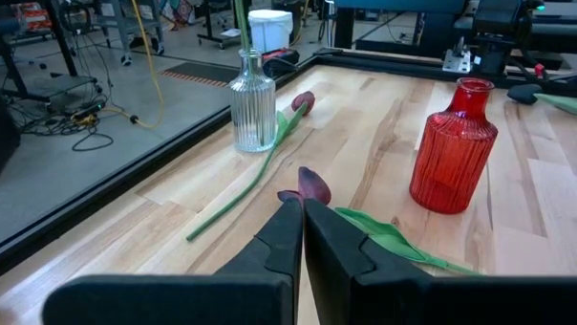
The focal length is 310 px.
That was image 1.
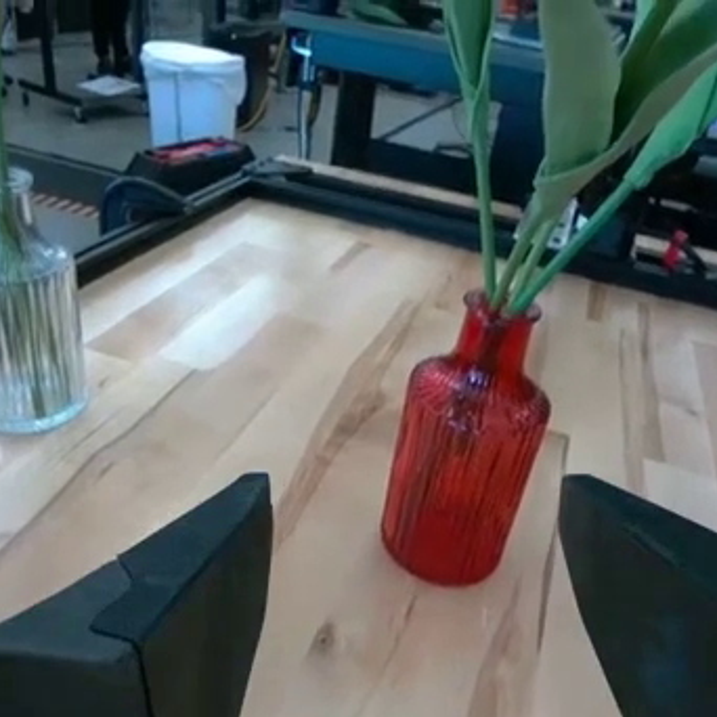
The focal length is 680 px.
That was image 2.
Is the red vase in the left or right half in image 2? right
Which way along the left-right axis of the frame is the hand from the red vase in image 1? left
